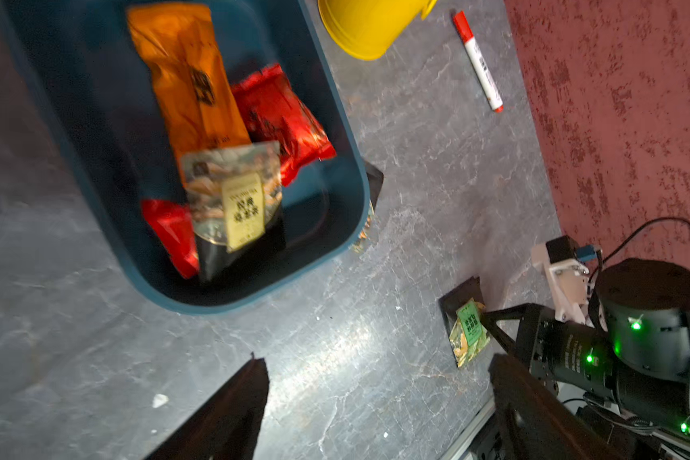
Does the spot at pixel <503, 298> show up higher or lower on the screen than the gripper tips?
Higher
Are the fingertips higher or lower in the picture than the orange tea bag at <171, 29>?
Lower
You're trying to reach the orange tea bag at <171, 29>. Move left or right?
Left
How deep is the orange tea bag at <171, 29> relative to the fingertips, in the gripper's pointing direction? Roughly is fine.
Roughly 17cm
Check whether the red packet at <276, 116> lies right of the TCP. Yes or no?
No
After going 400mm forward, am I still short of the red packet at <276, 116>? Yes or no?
No
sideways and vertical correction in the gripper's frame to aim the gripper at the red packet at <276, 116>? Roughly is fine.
8cm to the left; 6cm up
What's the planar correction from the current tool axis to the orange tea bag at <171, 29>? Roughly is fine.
15cm to the left; 11cm up
